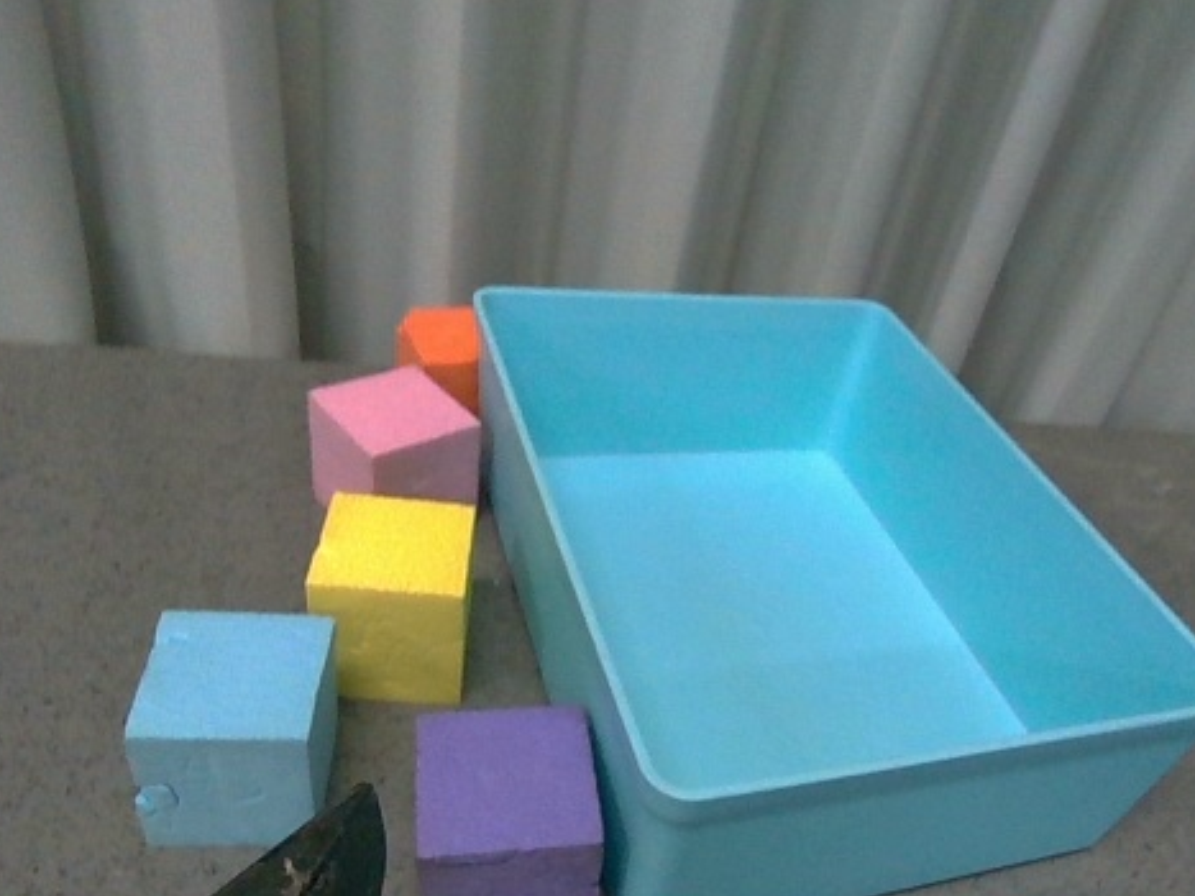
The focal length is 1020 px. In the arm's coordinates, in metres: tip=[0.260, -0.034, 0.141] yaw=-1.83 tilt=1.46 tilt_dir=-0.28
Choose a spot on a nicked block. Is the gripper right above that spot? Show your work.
Nicked block: at (229, 730)
Going straight down, the gripper lands: below the picture
Error right in the picture: about -0.130 m
Error up in the picture: about 0.166 m
Picture right, in the arm's axes = (cos(yaw), sin(yaw)) = (cos(-1.83), sin(-1.83)) = (-0.256, -0.967)
Picture up, in the arm's axes = (-sin(yaw), cos(yaw)) = (0.967, -0.256)
Move = error right * picture right + error up * picture up = -0.130 * (-0.256, -0.967) + 0.166 * (0.967, -0.256) = (0.194, 0.083) m
New position = tip + move = (0.260, -0.034) + (0.194, 0.083) = (0.454, 0.049) m
Length of the move = sqrt(0.194^2 + 0.083^2) = 0.211 m
Lined up (within 0.02 m)? 0.211 >= 0.02, so no
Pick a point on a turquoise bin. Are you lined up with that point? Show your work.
Turquoise bin: at (855, 654)
Going straight down, the gripper lands: below the picture
Error right in the picture: about 0.109 m
Error up in the picture: about 0.314 m
Picture right, in the arm's axes = (cos(yaw), sin(yaw)) = (cos(-1.83), sin(-1.83)) = (-0.256, -0.967)
Picture up, in the arm's axes = (-sin(yaw), cos(yaw)) = (0.967, -0.256)
Move = error right * picture right + error up * picture up = 0.109 * (-0.256, -0.967) + 0.314 * (0.967, -0.256) = (0.276, -0.186) m
New position = tip + move = (0.260, -0.034) + (0.276, -0.186) = (0.536, -0.220) m
Length of the move = sqrt(0.276^2 + (-0.186)^2) = 0.333 m
Lined up (within 0.02 m)? 0.333 >= 0.02, so no
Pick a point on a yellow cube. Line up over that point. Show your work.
Yellow cube: at (387, 572)
Going straight down, the gripper lands: below the picture
Error right in the picture: about -0.100 m
Error up in the picture: about 0.248 m
Picture right, in the arm's axes = (cos(yaw), sin(yaw)) = (cos(-1.83), sin(-1.83)) = (-0.256, -0.967)
Picture up, in the arm's axes = (-sin(yaw), cos(yaw)) = (0.967, -0.256)
Move = error right * picture right + error up * picture up = -0.100 * (-0.256, -0.967) + 0.248 * (0.967, -0.256) = (0.265, 0.033) m
New position = tip + move = (0.260, -0.034) + (0.265, 0.033) = (0.525, -0.001) m
Length of the move = sqrt(0.265^2 + 0.033^2) = 0.267 m
Lined up already (within 0.02 m)? 0.267 >= 0.02, so no
